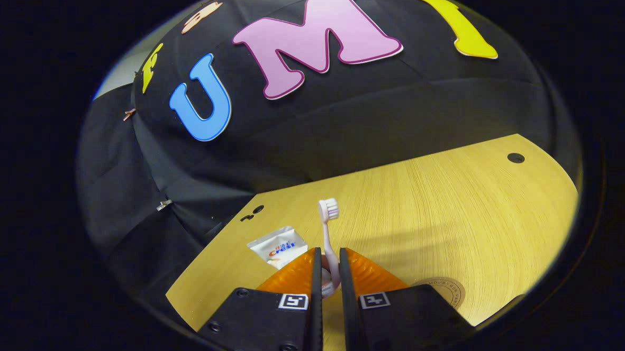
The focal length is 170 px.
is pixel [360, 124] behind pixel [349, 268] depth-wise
Yes.
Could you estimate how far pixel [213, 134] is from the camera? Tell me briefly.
Looks like 0.519 m.
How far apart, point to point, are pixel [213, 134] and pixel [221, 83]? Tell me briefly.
Just about 0.211 m.
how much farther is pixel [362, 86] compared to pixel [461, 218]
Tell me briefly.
My estimate is 0.150 m.
